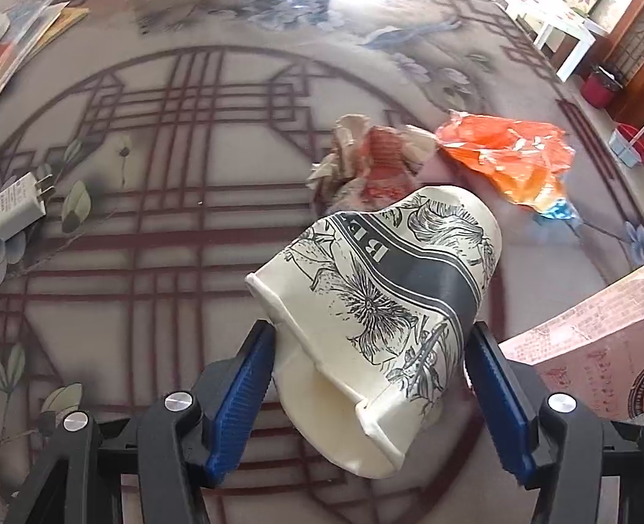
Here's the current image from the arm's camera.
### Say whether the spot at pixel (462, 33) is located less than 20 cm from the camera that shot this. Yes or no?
No.

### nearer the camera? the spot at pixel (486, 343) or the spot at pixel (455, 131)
spot at pixel (486, 343)

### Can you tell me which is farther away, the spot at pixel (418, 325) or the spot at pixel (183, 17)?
spot at pixel (183, 17)

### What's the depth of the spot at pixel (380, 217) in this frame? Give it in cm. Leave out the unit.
12.2

